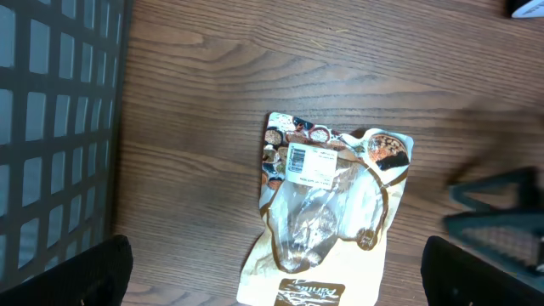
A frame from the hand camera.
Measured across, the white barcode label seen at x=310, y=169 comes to 5 centimeters.
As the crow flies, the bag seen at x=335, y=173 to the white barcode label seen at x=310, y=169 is 3 centimeters.
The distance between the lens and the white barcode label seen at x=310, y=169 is 29 centimeters.
